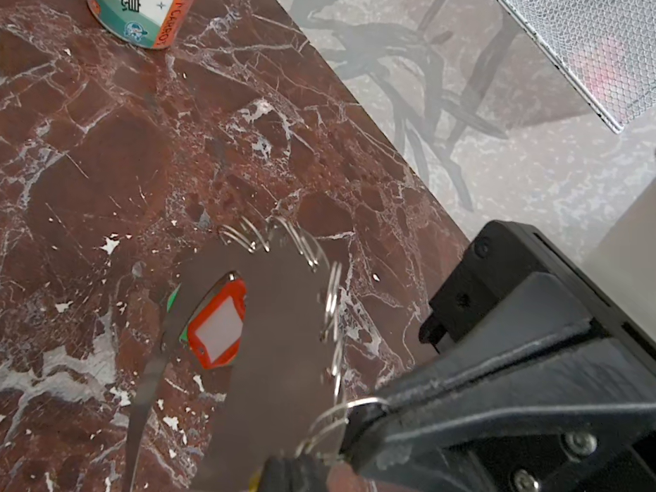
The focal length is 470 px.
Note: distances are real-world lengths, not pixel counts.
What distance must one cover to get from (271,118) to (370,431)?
16.05 inches

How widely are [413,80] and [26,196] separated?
504 mm

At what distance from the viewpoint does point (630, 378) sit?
0.13 m

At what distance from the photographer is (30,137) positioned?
0.980 feet

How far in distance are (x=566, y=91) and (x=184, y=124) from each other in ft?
1.44

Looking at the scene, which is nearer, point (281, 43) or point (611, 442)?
point (611, 442)

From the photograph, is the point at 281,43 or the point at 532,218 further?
the point at 532,218

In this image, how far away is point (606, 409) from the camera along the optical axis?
126mm

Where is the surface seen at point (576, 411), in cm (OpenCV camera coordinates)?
(6.0, 3.7, 12.4)

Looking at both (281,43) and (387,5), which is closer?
(281,43)

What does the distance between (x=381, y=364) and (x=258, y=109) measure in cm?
25.8

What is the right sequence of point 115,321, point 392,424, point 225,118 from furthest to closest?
point 225,118
point 115,321
point 392,424

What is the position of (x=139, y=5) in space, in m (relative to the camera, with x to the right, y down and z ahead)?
(-0.159, -0.189, 0.376)

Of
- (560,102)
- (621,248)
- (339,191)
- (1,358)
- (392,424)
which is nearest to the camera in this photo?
(392,424)

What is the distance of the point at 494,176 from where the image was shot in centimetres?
63.6

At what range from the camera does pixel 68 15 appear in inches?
14.68

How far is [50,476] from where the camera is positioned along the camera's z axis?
22.3cm

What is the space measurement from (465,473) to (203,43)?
17.68 inches

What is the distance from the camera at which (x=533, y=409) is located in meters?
0.12

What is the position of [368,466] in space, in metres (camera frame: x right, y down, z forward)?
(0.009, 0.047, 0.114)

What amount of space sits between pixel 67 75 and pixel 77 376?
21.9 cm

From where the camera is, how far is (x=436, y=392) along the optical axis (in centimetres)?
12.0

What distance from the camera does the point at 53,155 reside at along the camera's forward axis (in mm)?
303
